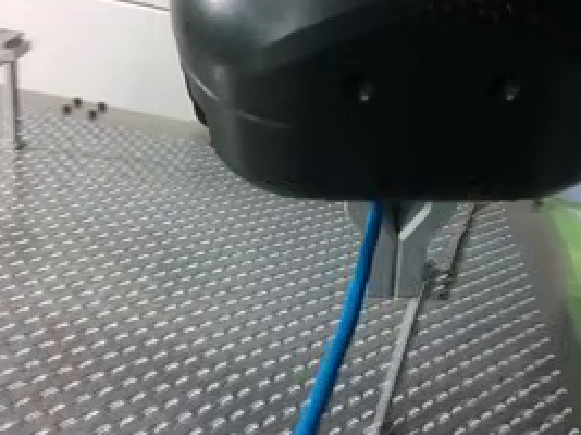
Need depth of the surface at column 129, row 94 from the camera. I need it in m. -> 1.302 m
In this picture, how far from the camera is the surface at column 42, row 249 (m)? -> 0.533 m
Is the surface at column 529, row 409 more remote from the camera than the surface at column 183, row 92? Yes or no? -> no
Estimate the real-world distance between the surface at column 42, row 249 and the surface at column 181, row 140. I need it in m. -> 0.273 m
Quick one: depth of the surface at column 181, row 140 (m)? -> 0.771 m
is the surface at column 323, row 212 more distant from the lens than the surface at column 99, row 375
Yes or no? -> yes
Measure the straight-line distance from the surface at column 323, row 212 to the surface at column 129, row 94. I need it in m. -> 0.761 m
